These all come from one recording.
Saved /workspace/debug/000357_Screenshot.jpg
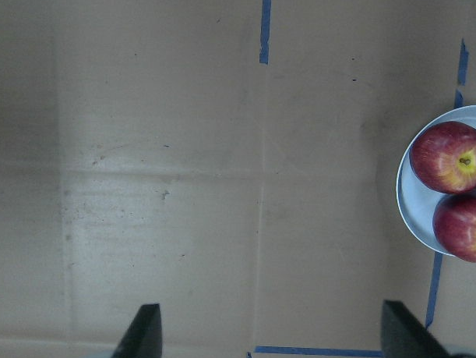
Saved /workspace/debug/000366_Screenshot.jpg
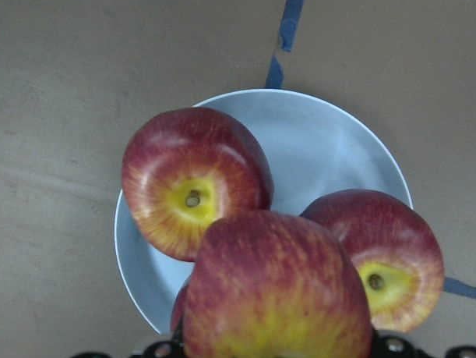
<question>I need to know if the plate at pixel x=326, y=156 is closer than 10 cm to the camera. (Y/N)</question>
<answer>N.</answer>
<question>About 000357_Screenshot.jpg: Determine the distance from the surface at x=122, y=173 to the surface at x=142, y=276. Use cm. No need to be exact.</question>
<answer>~14 cm</answer>
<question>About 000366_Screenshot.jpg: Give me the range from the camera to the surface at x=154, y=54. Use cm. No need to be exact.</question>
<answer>That's 22 cm.</answer>
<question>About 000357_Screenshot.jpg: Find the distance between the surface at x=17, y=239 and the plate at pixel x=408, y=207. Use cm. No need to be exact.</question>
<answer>Estimated: 50 cm.</answer>
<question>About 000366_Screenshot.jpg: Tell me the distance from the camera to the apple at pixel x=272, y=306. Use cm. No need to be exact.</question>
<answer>Roughly 10 cm.</answer>
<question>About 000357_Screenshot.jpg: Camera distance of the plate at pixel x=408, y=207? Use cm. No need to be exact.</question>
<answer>Estimated at 44 cm.</answer>
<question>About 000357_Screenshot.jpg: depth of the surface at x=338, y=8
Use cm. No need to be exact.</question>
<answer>Looks like 41 cm.</answer>
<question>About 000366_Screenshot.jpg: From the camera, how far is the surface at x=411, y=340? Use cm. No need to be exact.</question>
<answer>About 11 cm.</answer>
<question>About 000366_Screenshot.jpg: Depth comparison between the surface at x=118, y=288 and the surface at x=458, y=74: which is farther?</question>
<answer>The surface at x=118, y=288 is further away.</answer>
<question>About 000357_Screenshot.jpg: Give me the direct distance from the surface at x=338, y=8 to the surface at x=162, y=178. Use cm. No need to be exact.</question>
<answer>Estimated: 29 cm.</answer>
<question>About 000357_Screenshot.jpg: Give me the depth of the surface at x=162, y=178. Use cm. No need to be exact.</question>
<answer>45 cm, roughly.</answer>
